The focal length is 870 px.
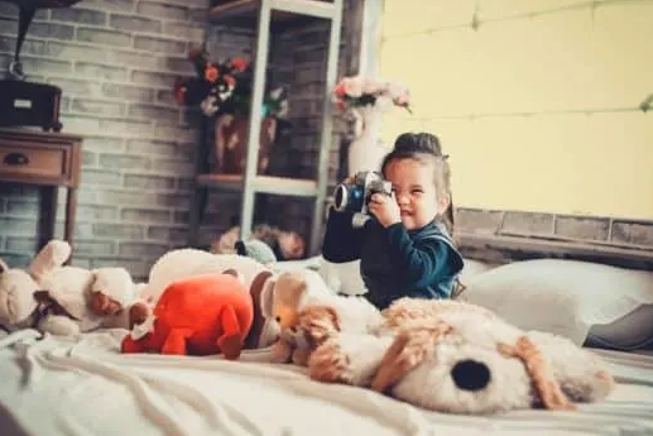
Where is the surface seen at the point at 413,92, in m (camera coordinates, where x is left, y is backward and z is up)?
(-0.32, -3.22, 0.47)

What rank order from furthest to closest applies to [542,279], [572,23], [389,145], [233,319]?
[389,145] → [572,23] → [542,279] → [233,319]

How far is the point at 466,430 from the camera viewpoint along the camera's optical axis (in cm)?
118

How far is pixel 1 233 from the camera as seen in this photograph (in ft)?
11.3

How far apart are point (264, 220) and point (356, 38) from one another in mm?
902

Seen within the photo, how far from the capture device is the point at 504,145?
2.83m

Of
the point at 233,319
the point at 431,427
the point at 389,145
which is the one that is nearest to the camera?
the point at 431,427

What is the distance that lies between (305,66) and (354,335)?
2.33 m

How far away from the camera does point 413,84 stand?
10.6 ft

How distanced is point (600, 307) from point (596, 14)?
1002mm

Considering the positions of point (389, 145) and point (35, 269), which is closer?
point (35, 269)

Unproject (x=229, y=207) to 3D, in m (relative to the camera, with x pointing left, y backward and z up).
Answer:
(0.42, -3.81, 0.04)

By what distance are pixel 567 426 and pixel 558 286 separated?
86cm

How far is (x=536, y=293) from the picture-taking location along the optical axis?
208 cm

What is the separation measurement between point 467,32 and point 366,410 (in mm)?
2032

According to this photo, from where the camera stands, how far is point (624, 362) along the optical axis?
1.87m

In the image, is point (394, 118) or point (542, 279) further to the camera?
point (394, 118)

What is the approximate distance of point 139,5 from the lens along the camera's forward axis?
11.8ft

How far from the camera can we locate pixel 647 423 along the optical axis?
1.28 meters

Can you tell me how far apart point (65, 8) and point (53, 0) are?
22 cm

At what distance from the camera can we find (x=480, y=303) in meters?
2.20

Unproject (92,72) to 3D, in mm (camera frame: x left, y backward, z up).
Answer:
(950, -3553, 591)

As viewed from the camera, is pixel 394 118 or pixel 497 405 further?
pixel 394 118
